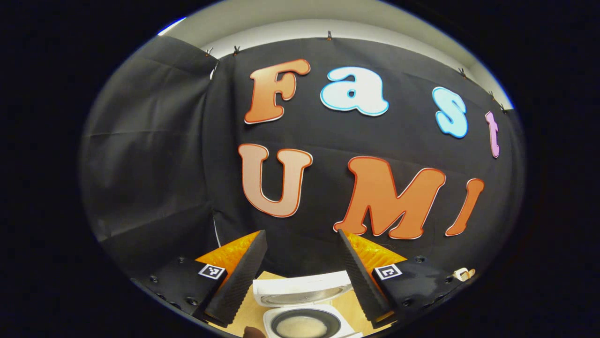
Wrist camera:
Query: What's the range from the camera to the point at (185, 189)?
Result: 540 mm.
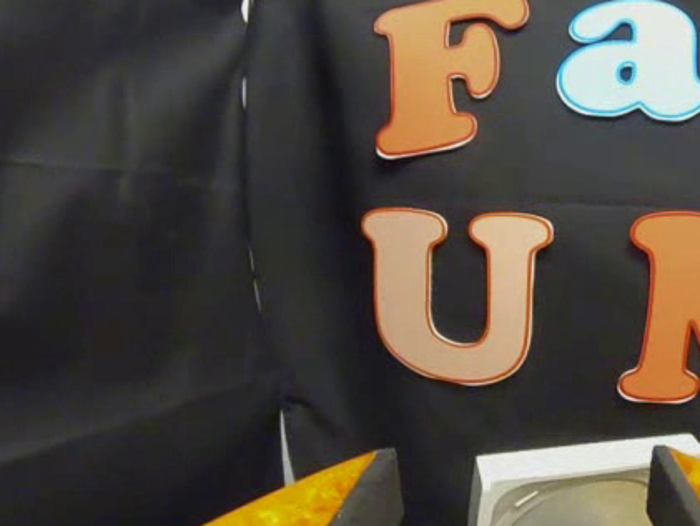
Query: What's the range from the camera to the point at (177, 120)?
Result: 878 mm.
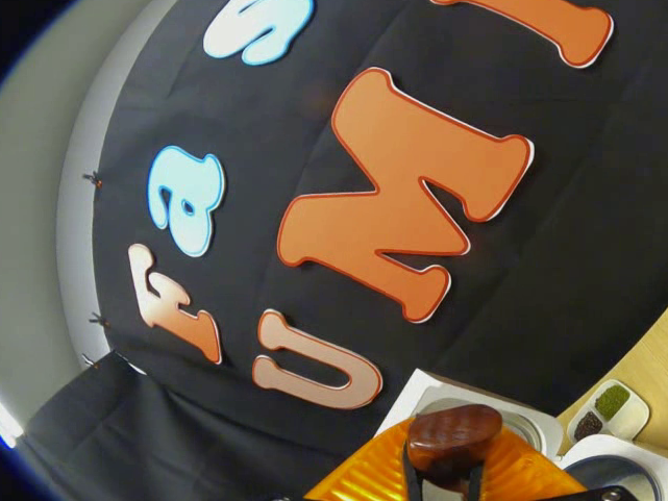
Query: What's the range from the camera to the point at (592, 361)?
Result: 430 mm.
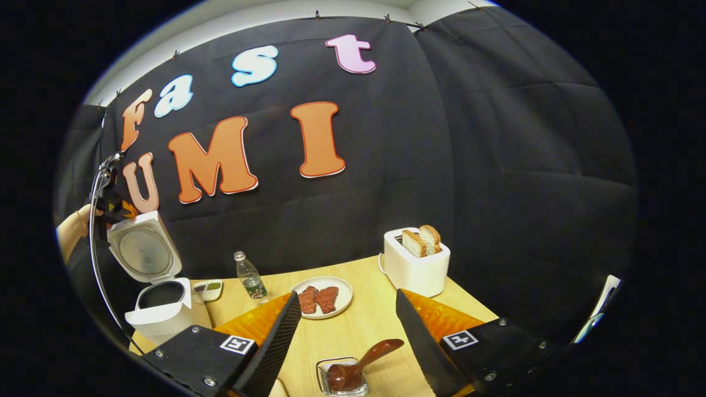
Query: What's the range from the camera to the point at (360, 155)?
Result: 680 mm.
